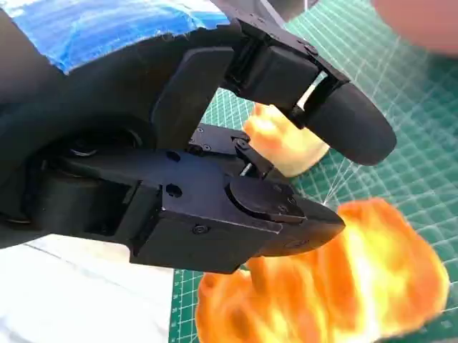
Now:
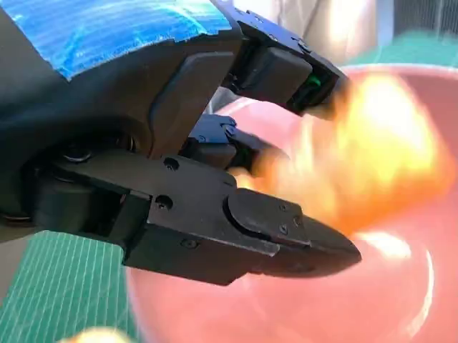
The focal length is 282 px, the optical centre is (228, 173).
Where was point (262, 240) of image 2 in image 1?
on the gripper
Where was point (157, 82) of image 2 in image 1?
on the gripper
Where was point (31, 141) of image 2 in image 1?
on the gripper
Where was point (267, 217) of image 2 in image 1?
on the gripper
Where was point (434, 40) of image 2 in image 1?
out of view
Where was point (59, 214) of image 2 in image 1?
on the gripper
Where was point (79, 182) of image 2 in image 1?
on the gripper
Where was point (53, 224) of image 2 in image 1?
on the gripper
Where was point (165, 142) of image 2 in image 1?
on the gripper
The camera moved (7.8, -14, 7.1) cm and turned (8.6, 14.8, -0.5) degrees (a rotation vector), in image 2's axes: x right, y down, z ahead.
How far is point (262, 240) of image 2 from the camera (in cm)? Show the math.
Same point in image 1: it moves with the camera, so can't triangulate
Depth by eye ≈ 7.3 cm
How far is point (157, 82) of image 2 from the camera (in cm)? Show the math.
Same point in image 1: it moves with the camera, so can't triangulate
Depth by eye ≈ 6.1 cm
